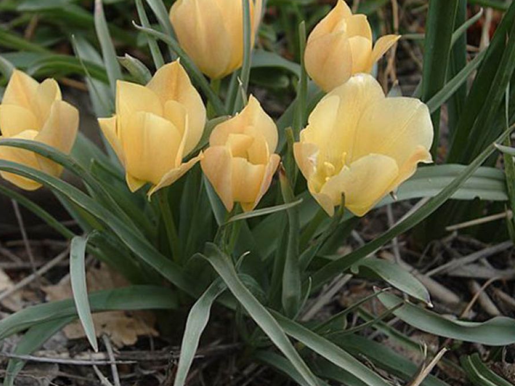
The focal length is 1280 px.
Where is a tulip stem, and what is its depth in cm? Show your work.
Location: (169, 224)
Edges: (161, 189), (177, 261)
Size in pixels = sqrt((177 - 161)^2 + (261 - 189)^2) = 74 px
Physical size: about 3.2 cm
Depth = focal length * physical size / size in pixels = 1280 * 3.2 / 74 = 55.4 cm
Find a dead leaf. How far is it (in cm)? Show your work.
Location: (106, 320)
Edges: (58, 283), (156, 335)
Size in pixels = sqrt((156 - 58)^2 + (335 - 283)^2) = 111 px
Physical size: about 5.4 cm
Depth = focal length * physical size / size in pixels = 1280 * 5.4 / 111 = 62.3 cm
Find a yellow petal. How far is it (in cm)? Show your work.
Location: (183, 95)
Edges: (165, 65), (199, 139)
Size in pixels = sqrt((199 - 165)^2 + (139 - 65)^2) = 81 px
Physical size: about 3.2 cm
Depth = focal length * physical size / size in pixels = 1280 * 3.2 / 81 = 50.6 cm
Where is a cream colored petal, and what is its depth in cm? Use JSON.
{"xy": [231, 17], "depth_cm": 54.4}
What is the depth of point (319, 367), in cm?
56.2
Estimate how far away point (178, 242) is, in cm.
56.7
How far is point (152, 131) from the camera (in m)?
0.488
